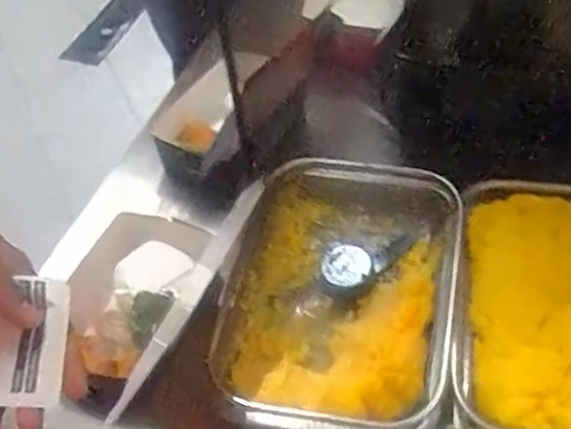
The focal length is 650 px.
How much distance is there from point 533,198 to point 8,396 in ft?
1.715

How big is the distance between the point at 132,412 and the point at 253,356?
143 mm

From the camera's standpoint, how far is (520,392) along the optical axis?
0.531 m

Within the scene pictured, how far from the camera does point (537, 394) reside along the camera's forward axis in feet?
1.732

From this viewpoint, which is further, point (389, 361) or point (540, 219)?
point (540, 219)

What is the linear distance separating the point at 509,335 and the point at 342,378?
16.1 centimetres

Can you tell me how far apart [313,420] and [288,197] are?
0.264m

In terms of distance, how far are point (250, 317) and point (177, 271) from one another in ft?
0.321

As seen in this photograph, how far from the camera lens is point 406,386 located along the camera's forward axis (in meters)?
0.562

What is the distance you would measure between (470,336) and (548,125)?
324 mm

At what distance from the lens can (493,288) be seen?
0.610 metres

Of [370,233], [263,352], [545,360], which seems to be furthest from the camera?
[370,233]

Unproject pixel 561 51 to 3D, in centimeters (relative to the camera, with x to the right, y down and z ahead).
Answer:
(29.4, -17.1, 69.1)

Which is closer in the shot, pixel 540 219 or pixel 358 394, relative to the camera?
pixel 358 394

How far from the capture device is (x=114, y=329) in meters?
0.660

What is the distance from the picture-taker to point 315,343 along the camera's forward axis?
637mm

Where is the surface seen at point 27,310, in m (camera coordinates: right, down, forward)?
(-0.148, 0.057, 0.385)

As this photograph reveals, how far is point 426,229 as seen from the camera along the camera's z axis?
698 millimetres

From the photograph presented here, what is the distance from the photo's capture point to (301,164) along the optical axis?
2.366 feet

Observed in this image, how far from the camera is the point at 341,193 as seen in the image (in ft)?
2.368

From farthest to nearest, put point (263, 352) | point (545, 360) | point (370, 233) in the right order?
point (370, 233) → point (263, 352) → point (545, 360)

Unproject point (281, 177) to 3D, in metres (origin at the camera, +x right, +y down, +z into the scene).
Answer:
(-0.003, -0.038, 0.730)

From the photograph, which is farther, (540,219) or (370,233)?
(370,233)
